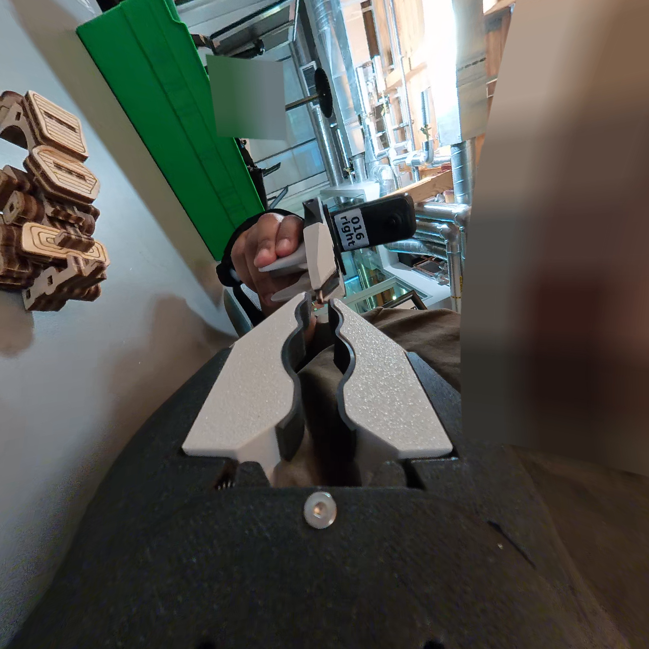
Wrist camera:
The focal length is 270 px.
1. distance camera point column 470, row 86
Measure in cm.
approximately 213.9cm
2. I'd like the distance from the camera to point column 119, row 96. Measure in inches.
approximately 11.8in
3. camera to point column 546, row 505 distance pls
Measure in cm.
approximately 19.2cm
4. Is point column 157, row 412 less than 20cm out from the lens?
yes
